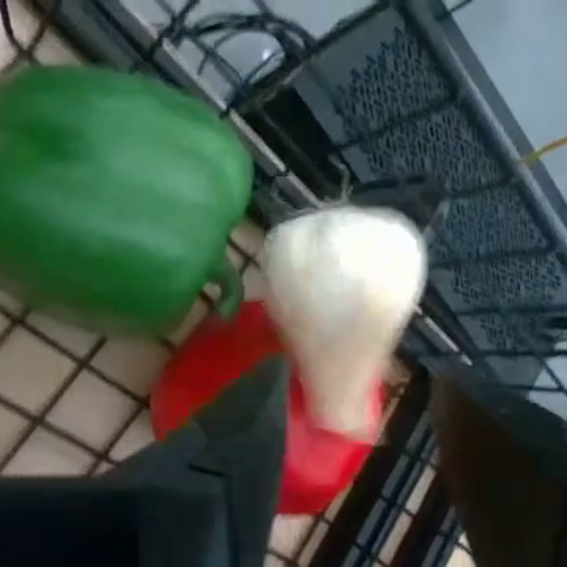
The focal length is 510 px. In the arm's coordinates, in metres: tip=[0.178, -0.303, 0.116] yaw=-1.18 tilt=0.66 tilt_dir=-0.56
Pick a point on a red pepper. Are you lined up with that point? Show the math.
Red pepper: at (199, 369)
Where the gripper would land if lowered vertically: (242, 344)
Offset right in the picture ≈ -0.012 m
Offset up in the picture ≈ -0.008 m
Picture right, in the arm's axes = (cos(yaw), sin(yaw)) = (cos(-1.18), sin(-1.18)) = (0.381, -0.925)
Picture up, in the arm's axes = (-sin(yaw), cos(yaw)) = (0.925, 0.381)
Move = offset right · picture right + offset up · picture up = -0.012 · (0.381, -0.925) + (-0.008) · (0.925, 0.381) = (-0.012, 0.008) m
New position = tip + move = (0.178, -0.303) + (-0.012, 0.008) = (0.166, -0.295) m
Distance to move = √((-0.012)² + 0.008²) = 0.014 m
Lined up (within 0.02 m)? 0.014 < 0.02, so yes
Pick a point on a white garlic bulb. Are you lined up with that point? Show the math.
White garlic bulb: at (347, 315)
Where the gripper would land if lowered vertically: (242, 344)
Offset right in the picture ≈ 0.013 m
Offset up in the picture ≈ 0.011 m
Picture right, in the arm's axes = (cos(yaw), sin(yaw)) = (cos(-1.18), sin(-1.18)) = (0.381, -0.925)
Picture up, in the arm's axes = (-sin(yaw), cos(yaw)) = (0.925, 0.381)
Move = offset right · picture right + offset up · picture up = 0.013 · (0.381, -0.925) + 0.011 · (0.925, 0.381) = (0.015, -0.008) m
New position = tip + move = (0.178, -0.303) + (0.015, -0.008) = (0.193, -0.311) m
Distance to move = √(0.015² + (-0.008)²) = 0.017 m
Lined up (within 0.02 m)? 0.017 < 0.02, so yes
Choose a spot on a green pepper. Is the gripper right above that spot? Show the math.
Green pepper: at (95, 199)
Where the gripper would land if lowered vertically: (242, 344)
Offset right in the picture ≈ -0.048 m
Offset up in the picture ≈ 0.039 m
Picture right, in the arm's axes = (cos(yaw), sin(yaw)) = (cos(-1.18), sin(-1.18)) = (0.381, -0.925)
Picture up, in the arm's axes = (-sin(yaw), cos(yaw)) = (0.925, 0.381)
Move = offset right · picture right + offset up · picture up = -0.048 · (0.381, -0.925) + 0.039 · (0.925, 0.381) = (0.018, 0.059) m
New position = tip + move = (0.178, -0.303) + (0.018, 0.059) = (0.196, -0.244) m
Distance to move = √(0.018² + 0.059²) = 0.062 m
Lined up (within 0.02 m)? 0.062 ≥ 0.02, so no
